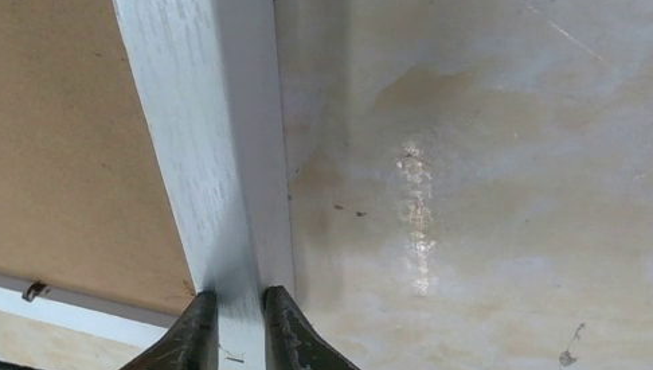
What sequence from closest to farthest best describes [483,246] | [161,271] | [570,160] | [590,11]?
[590,11] < [570,160] < [483,246] < [161,271]

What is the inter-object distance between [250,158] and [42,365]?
0.241 metres

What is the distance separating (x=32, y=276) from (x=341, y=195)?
0.383ft

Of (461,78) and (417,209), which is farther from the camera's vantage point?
(417,209)

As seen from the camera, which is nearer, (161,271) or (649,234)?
(649,234)

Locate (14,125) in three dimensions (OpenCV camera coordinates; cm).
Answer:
(-7.7, -1.5, 13.5)

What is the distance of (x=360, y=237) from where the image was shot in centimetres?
15.0

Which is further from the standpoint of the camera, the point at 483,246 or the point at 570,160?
the point at 483,246

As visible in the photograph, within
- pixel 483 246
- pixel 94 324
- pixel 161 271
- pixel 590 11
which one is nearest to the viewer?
pixel 590 11

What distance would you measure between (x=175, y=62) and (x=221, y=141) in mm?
17

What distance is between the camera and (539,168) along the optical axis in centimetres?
12.3

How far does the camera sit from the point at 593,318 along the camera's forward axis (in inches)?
5.98

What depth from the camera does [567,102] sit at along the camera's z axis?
111mm

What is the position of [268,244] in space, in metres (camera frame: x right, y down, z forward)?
(-0.014, 0.014, 0.135)

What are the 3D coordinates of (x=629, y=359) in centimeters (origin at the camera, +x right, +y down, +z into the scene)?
(7.9, 4.6, 16.0)

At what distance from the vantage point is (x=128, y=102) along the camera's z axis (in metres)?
0.123

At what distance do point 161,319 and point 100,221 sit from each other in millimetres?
44

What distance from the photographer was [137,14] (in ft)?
0.303

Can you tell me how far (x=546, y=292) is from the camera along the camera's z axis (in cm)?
14.9

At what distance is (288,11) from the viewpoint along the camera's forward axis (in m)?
0.110

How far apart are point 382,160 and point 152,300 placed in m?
0.093

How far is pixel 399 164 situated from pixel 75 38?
0.238ft

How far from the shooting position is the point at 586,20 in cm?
10.0
